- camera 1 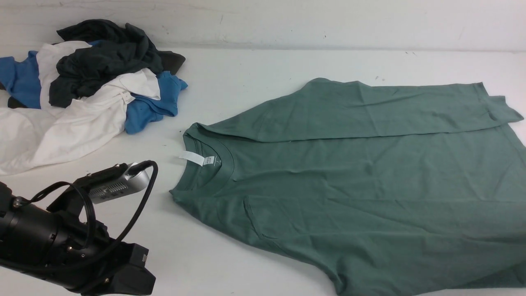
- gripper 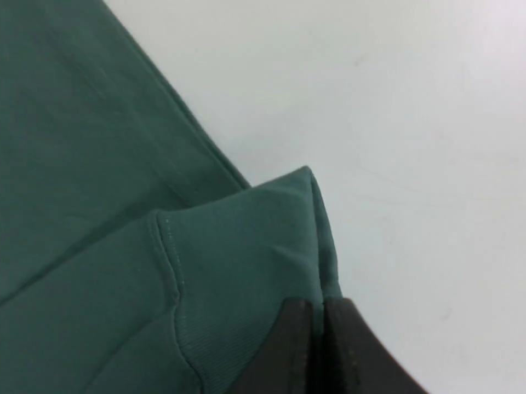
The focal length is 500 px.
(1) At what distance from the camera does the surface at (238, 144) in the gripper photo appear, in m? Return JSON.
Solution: {"answer_m": 0.186}
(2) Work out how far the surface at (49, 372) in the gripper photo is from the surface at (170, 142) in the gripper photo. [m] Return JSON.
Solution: {"answer_m": 0.098}
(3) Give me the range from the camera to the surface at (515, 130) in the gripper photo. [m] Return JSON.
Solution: {"answer_m": 0.172}
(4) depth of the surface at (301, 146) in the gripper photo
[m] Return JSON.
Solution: {"answer_m": 0.183}
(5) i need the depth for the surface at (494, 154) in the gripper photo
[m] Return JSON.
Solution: {"answer_m": 0.174}
